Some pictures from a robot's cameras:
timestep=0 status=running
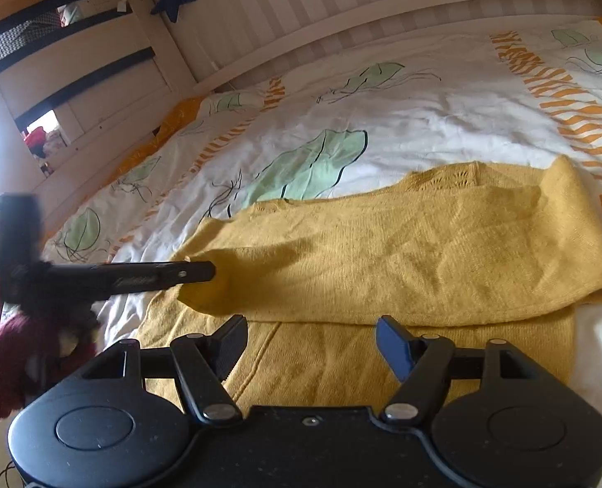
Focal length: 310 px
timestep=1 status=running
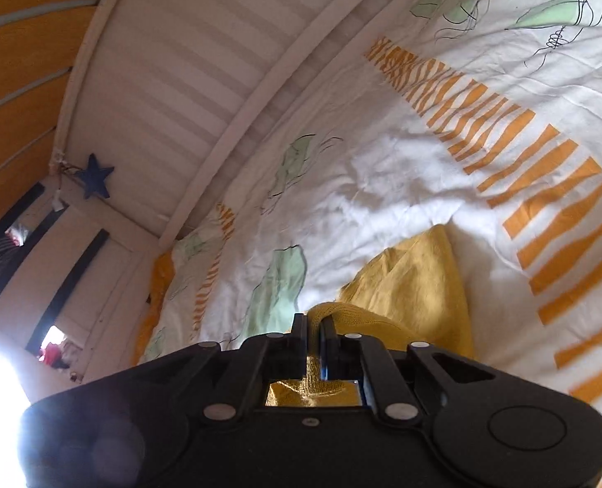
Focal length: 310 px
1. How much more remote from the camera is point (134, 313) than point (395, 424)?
About 116.5 cm
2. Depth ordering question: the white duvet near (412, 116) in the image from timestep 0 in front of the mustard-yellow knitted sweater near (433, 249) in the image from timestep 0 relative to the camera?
No
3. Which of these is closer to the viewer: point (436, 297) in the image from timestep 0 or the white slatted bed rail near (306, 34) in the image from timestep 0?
Point (436, 297) in the image from timestep 0
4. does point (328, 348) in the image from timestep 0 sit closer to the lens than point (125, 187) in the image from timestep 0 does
Yes
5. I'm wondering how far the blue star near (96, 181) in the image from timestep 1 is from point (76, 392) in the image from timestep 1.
About 159.3 cm
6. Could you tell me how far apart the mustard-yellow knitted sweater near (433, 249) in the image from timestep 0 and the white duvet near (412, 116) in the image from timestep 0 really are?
About 30.9 cm
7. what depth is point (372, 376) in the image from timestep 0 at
About 15.8 cm
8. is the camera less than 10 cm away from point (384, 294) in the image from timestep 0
No
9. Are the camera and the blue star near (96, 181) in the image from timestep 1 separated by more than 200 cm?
No
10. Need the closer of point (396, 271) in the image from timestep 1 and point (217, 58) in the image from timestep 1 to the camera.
Point (396, 271) in the image from timestep 1
